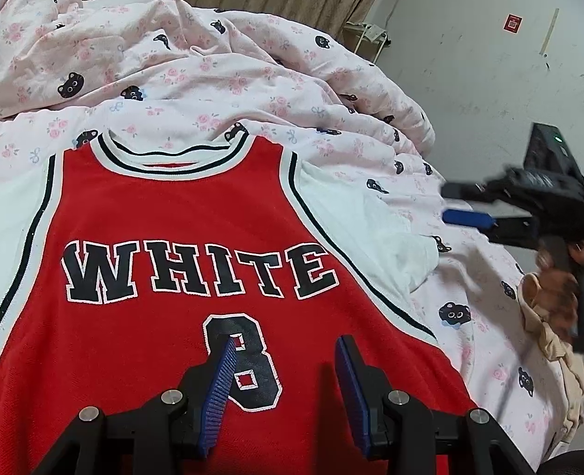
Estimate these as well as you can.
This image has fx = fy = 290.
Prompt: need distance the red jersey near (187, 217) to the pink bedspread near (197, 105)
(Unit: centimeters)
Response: 16.8

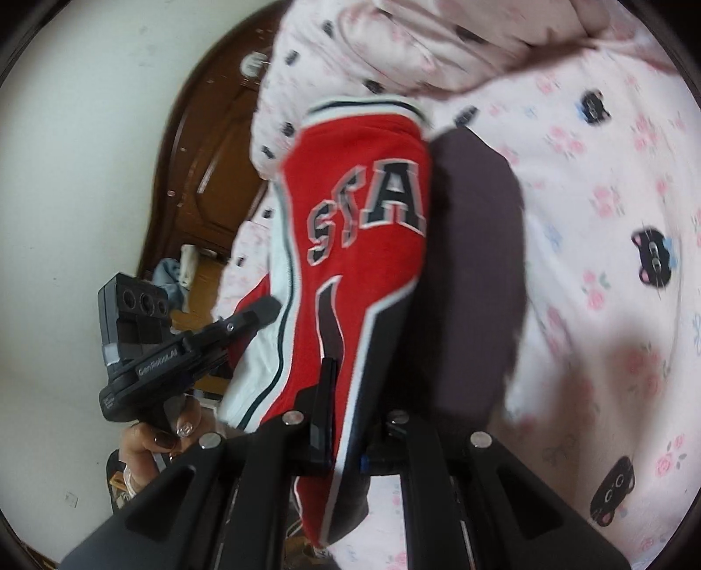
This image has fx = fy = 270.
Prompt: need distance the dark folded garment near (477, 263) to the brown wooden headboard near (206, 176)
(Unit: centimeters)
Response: 114.0

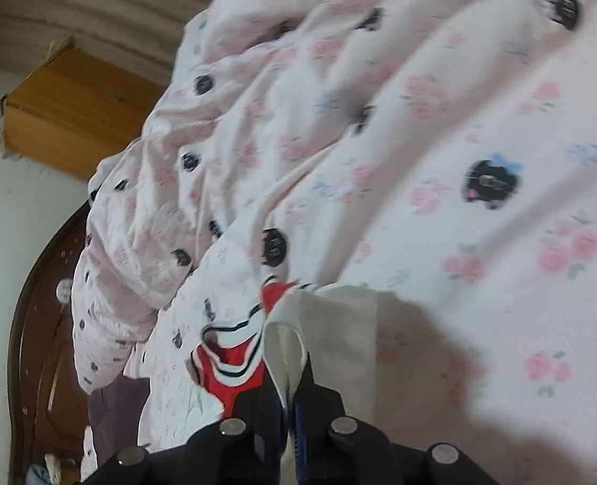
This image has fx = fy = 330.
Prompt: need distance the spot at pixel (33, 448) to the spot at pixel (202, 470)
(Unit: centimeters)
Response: 179.6

